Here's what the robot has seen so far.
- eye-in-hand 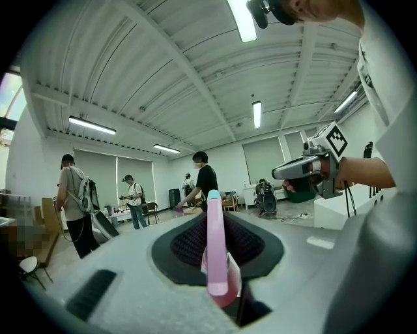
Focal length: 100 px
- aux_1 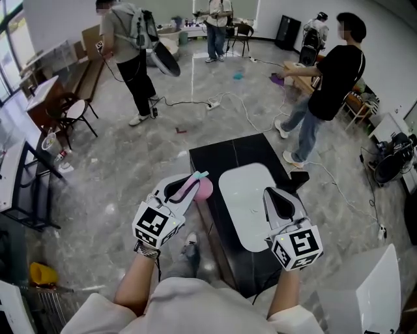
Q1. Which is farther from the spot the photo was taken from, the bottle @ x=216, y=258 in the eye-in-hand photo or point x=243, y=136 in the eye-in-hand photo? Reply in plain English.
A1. Depth comparison of the bottle @ x=216, y=258 in the eye-in-hand photo and point x=243, y=136 in the eye-in-hand photo: the farther is point x=243, y=136 in the eye-in-hand photo.

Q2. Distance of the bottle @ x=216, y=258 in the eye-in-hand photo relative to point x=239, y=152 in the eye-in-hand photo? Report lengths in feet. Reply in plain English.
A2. The segment joining point x=239, y=152 in the eye-in-hand photo and the bottle @ x=216, y=258 in the eye-in-hand photo has a length of 14.4 ft.

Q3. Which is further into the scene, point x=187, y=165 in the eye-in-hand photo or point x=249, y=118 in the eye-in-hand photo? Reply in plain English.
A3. Comparing point x=249, y=118 in the eye-in-hand photo and point x=187, y=165 in the eye-in-hand photo, the more distant object is point x=187, y=165 in the eye-in-hand photo.

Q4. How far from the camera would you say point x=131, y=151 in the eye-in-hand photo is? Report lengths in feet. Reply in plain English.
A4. Point x=131, y=151 in the eye-in-hand photo sits 12.0 ft from the camera.

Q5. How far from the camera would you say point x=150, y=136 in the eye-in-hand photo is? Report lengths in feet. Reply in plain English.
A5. The scene depth at point x=150, y=136 in the eye-in-hand photo is 9.2 ft.

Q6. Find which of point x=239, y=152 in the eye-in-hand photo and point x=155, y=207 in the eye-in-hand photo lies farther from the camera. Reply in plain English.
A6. Of point x=239, y=152 in the eye-in-hand photo and point x=155, y=207 in the eye-in-hand photo, the one sitting further away is point x=239, y=152 in the eye-in-hand photo.

